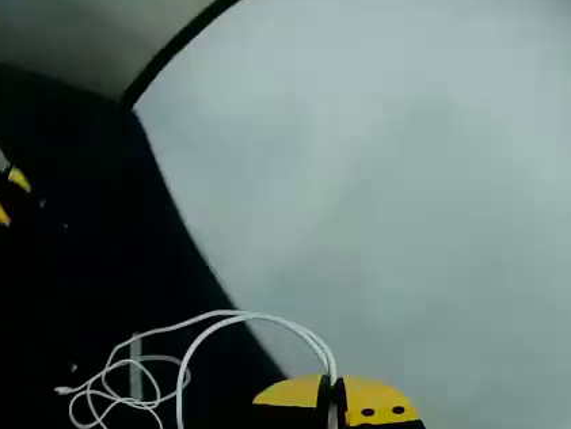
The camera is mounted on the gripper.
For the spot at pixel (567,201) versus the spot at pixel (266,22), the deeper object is the spot at pixel (266,22).
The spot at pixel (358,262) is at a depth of 23.7 inches.
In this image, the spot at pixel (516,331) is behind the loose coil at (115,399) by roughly 5.8 inches.
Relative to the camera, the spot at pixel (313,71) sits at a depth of 25.9 inches.
